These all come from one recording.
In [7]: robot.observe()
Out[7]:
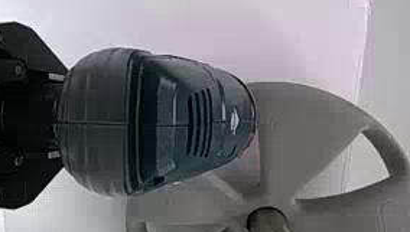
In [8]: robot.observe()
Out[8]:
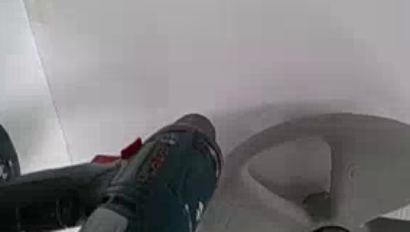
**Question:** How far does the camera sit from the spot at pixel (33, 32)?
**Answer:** Around 290 millimeters.

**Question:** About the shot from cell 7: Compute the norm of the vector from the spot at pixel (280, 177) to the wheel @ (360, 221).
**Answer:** Around 81 millimeters.

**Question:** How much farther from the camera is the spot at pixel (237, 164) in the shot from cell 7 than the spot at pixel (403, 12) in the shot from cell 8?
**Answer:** 84 millimeters.

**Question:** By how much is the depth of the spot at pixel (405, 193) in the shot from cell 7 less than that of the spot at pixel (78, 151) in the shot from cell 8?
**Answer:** 77 millimeters.

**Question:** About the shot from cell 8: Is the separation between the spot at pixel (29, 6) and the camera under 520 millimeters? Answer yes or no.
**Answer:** Yes.

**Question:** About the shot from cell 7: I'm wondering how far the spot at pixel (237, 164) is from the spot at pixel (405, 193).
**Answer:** Around 160 millimeters.

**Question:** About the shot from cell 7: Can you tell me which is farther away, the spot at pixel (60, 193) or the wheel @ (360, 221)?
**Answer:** The spot at pixel (60, 193).

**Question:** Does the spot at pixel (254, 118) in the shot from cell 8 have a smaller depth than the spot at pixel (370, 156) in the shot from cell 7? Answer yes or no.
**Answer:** Yes.

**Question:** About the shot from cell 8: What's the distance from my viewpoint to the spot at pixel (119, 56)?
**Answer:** Around 299 millimeters.

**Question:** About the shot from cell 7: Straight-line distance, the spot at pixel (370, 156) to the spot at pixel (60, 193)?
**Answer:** Around 937 millimeters.

